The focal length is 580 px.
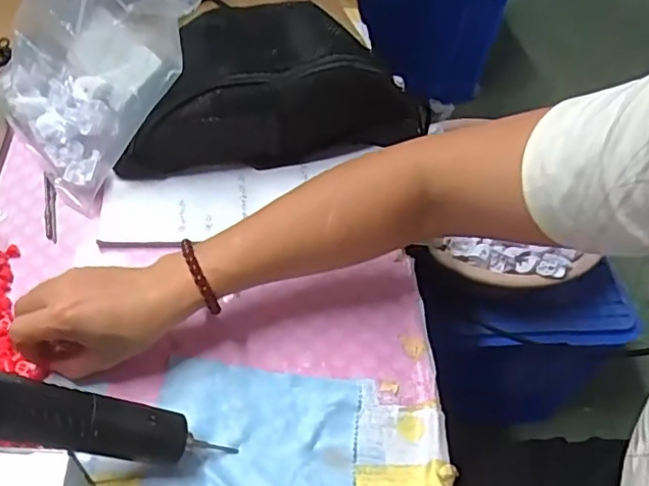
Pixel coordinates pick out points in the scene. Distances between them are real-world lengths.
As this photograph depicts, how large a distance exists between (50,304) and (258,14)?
348mm

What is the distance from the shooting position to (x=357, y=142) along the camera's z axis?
0.569 metres

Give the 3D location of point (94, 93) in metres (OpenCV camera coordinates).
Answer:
(-0.221, -0.144, 0.546)

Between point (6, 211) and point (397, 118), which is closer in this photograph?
point (6, 211)

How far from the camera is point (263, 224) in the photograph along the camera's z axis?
397 mm

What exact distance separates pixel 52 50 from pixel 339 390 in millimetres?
420

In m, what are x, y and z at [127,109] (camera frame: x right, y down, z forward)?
(-0.175, -0.119, 0.506)

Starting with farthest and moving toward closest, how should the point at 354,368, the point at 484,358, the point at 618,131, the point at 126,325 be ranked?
1. the point at 484,358
2. the point at 354,368
3. the point at 126,325
4. the point at 618,131

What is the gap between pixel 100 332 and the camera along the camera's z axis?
0.361 meters

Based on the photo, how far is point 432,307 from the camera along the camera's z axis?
0.910 m

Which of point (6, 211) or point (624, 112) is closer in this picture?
point (624, 112)

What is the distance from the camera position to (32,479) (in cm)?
28.4

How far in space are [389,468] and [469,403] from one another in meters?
0.739

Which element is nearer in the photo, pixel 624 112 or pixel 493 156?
pixel 624 112

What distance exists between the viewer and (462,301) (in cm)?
91.0

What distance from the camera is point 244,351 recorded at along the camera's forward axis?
427 mm

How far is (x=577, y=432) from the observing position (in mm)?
1346

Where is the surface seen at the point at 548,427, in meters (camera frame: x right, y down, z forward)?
(0.493, 0.413, 1.360)

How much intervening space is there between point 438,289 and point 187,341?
0.532 metres

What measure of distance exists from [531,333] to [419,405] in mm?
601

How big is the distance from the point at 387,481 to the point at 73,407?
0.682ft

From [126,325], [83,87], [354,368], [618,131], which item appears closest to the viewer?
[618,131]

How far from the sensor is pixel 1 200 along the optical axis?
1.675ft
